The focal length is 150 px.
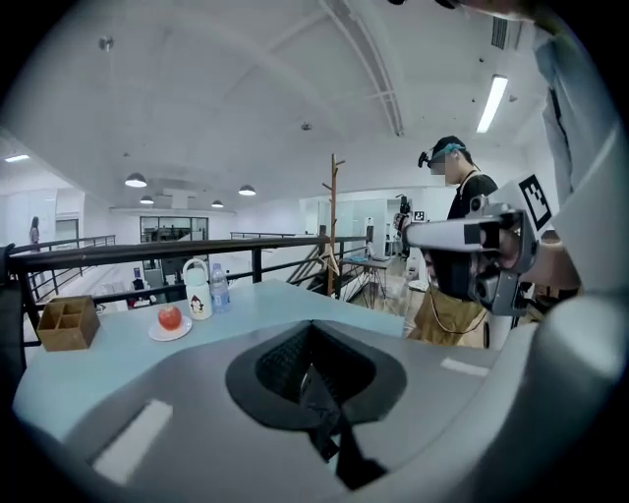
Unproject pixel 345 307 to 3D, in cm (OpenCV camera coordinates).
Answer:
(15.8, 27.0, 63.5)

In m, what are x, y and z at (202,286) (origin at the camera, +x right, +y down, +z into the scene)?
(-0.387, 0.137, 0.458)

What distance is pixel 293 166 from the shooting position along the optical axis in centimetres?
424.1

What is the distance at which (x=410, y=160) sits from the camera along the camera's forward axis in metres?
2.69

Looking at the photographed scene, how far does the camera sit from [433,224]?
0.12 metres

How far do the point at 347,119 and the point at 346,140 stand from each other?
80.9cm

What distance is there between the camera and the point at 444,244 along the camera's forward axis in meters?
0.12

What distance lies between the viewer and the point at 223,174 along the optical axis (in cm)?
461.2

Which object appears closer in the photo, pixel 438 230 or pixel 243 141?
pixel 438 230

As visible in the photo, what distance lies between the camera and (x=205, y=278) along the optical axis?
0.48m

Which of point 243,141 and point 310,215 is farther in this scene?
point 310,215

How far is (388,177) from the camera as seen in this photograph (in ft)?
9.97

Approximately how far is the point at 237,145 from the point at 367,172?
11.505 feet

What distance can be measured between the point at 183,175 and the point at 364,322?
6.41 meters

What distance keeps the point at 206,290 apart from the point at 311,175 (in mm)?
4280

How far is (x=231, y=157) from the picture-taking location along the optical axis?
3787mm

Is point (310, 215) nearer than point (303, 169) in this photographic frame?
No

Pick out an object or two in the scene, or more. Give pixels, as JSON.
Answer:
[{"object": "person", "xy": [457, 212]}, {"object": "black fabric", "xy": [321, 411]}]
